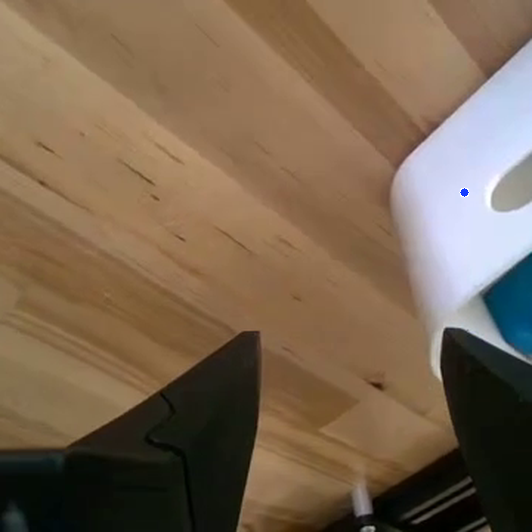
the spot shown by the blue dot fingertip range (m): 0.061
